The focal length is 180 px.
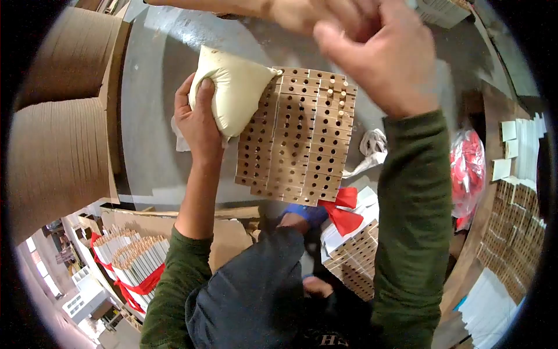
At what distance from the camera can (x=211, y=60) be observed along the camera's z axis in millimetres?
188

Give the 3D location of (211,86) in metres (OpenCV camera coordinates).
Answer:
(-0.090, -0.120, 0.198)

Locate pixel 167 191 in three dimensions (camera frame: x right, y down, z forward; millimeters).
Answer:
(-446, 54, 608)

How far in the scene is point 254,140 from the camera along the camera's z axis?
293mm

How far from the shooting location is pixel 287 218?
0.48 m

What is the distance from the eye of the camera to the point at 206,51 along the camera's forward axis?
189mm

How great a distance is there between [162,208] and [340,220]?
26.49 inches

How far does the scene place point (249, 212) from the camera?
0.47 metres

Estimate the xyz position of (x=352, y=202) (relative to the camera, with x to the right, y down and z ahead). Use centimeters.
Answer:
(14.6, 4.8, 33.5)

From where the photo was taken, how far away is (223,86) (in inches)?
7.67

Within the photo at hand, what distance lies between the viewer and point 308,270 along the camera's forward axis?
1.815 feet

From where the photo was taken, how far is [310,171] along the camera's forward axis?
0.946ft

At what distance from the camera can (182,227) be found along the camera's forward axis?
263mm
